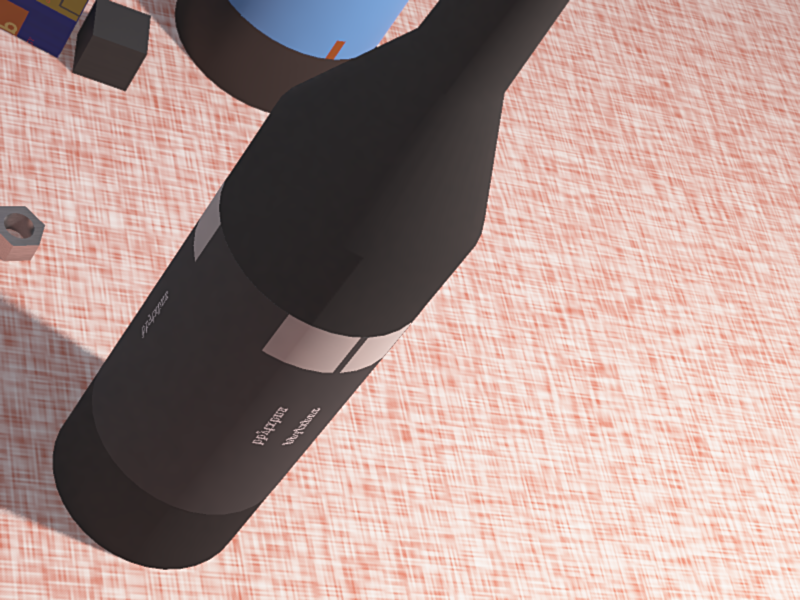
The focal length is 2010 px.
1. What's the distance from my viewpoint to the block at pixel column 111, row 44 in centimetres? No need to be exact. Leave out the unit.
84
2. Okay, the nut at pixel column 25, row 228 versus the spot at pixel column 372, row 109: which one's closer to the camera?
spot at pixel column 372, row 109
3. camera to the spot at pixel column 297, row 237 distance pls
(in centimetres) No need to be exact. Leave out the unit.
60
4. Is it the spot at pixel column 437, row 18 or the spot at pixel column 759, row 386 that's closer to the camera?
spot at pixel column 437, row 18
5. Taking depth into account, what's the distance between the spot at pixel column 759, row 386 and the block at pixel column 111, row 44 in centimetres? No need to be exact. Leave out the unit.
35
